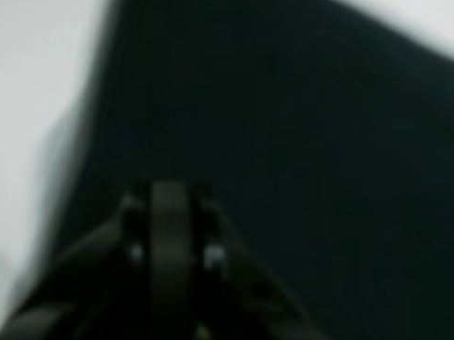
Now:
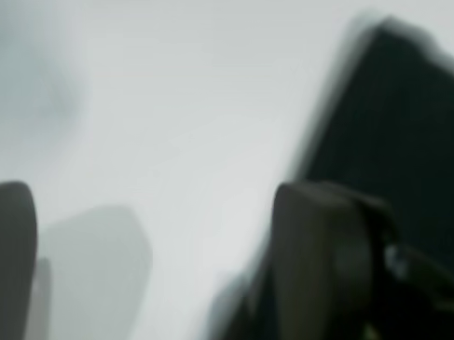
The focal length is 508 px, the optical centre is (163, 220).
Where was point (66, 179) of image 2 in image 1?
out of view
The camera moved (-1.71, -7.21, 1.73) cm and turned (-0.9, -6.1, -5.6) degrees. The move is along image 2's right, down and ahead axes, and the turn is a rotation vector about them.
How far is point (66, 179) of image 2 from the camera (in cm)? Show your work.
Same point in image 1: out of view, so can't triangulate
Estimated depth ≈ 16.7 cm
